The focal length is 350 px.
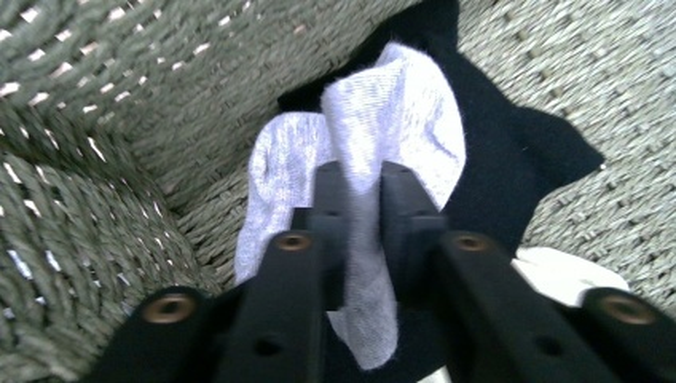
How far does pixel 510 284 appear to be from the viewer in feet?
0.207

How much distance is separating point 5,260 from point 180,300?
4.7cm

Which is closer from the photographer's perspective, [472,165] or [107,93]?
[107,93]

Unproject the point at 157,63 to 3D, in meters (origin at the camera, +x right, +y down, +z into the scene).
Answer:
(-0.068, -0.048, 0.128)

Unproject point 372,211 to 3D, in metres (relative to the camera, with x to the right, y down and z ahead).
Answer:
(0.009, 0.005, 0.095)

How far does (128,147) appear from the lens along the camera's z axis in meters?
0.155

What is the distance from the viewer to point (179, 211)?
0.541ft

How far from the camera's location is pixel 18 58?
9.3 cm

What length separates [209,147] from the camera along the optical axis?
16.4 cm

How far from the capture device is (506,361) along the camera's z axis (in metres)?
0.049

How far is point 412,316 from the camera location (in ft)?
0.441

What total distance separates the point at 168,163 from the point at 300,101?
2.73 inches

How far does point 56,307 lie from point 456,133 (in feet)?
0.395

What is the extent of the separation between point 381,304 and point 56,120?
12.4 cm

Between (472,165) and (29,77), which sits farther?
(472,165)

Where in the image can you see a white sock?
(415, 120)

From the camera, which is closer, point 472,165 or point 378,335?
point 378,335

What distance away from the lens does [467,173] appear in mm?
150

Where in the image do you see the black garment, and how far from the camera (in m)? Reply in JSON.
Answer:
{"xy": [517, 160], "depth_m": 0.150}
